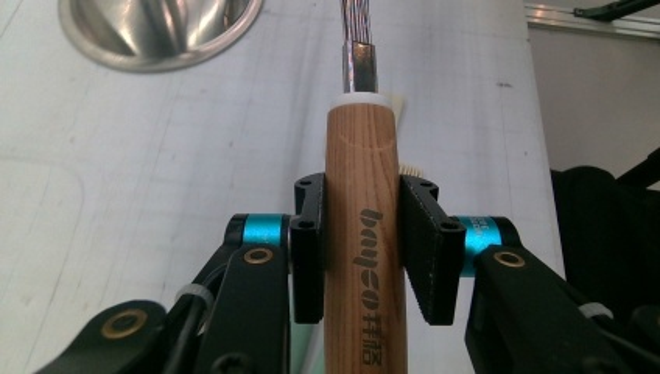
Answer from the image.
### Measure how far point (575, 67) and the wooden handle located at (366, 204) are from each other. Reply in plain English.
Straight line: 1.218 m.

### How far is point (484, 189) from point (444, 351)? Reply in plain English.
0.095 m

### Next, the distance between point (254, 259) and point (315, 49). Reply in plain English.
Just about 0.204 m.

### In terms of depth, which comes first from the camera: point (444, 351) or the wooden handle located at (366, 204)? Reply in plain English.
I'd say the wooden handle located at (366, 204).

